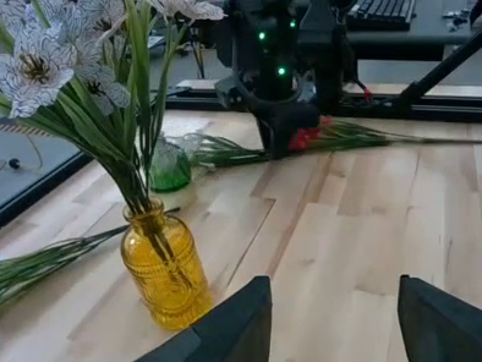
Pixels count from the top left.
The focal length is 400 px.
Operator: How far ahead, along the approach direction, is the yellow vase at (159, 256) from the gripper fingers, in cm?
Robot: 21.2 centimetres.
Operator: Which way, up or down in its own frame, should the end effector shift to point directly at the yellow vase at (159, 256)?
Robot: Down.
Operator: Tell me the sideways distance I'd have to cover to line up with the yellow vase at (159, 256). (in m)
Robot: Left: 0.132 metres.
